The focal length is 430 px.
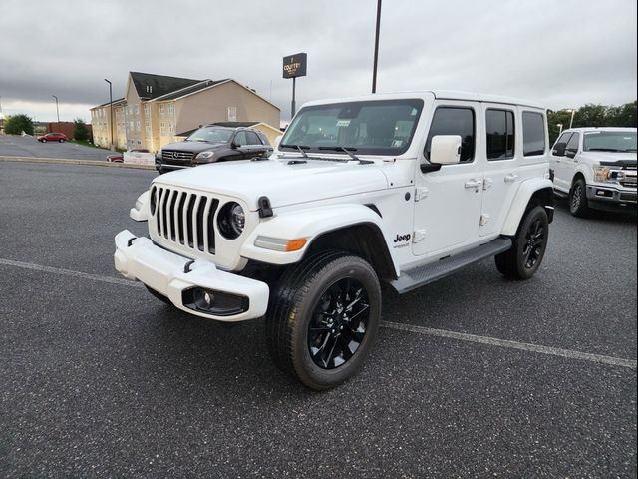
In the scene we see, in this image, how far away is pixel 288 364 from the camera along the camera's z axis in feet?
8.00

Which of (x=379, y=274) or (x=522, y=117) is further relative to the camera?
(x=522, y=117)

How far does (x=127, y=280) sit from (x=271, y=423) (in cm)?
263

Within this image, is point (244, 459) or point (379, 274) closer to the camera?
point (244, 459)

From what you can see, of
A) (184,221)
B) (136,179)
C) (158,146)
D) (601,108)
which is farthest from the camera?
(158,146)

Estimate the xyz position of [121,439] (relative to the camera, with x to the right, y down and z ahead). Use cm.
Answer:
(-99, 100, 216)

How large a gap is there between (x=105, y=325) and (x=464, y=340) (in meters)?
2.77

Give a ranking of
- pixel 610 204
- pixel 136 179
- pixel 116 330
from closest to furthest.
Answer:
pixel 116 330 → pixel 610 204 → pixel 136 179

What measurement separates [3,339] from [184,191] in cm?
177

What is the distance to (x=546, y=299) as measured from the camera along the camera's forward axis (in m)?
4.16

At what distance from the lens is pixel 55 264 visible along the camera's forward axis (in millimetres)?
4652

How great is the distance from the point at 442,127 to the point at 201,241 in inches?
80.6

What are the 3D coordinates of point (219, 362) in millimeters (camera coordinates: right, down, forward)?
(-667, 827, 2900)

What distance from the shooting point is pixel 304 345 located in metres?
2.41

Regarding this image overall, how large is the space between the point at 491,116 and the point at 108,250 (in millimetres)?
4514

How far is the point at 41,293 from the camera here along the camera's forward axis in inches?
153

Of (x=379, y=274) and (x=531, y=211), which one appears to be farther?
(x=531, y=211)

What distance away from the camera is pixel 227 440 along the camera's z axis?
219cm

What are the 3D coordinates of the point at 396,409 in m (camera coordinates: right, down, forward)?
(0.44, 0.97, 2.46)

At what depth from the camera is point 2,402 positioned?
2.41 metres

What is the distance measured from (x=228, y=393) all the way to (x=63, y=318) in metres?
1.74

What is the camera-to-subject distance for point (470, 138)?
12.1 feet

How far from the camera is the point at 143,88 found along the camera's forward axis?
5047 cm
